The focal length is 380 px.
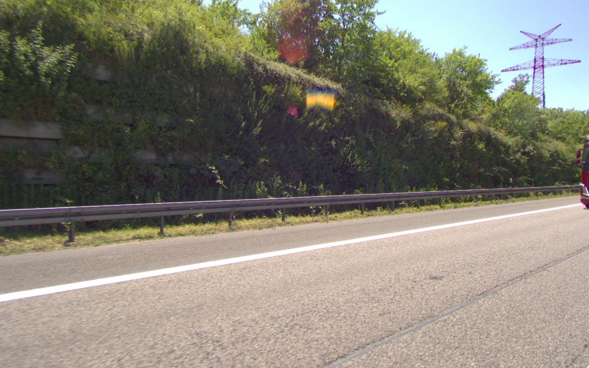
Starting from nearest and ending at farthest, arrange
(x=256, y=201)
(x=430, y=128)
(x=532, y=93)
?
(x=256, y=201) → (x=430, y=128) → (x=532, y=93)

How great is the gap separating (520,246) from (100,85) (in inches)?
464

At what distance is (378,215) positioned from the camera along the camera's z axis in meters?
13.9

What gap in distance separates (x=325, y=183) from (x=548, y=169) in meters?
29.9

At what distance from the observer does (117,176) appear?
39.1 feet

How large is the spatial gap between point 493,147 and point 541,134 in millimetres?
21710

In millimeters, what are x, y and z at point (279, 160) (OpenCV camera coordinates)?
(-623, -918, 15481)

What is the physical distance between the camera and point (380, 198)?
1506 cm

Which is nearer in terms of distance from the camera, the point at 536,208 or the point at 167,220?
the point at 167,220

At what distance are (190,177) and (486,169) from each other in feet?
74.1

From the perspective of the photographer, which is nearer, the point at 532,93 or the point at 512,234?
the point at 512,234

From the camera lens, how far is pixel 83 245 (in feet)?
25.4

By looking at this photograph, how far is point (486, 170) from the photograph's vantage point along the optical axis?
27048 mm

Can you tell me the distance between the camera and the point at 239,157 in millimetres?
13651

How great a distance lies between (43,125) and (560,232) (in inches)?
559

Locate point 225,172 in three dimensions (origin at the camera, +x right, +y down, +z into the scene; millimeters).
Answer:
(-2434, -385, 13541)

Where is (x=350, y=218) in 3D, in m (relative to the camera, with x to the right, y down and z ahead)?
(1.84, 1.10, 12.72)

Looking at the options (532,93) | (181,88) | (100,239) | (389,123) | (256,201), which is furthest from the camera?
(532,93)

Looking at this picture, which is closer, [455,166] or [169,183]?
[169,183]

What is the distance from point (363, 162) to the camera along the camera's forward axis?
59.4 feet

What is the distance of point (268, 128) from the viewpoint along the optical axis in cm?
1542

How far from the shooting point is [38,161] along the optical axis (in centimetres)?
1029

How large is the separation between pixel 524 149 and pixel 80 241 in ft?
115
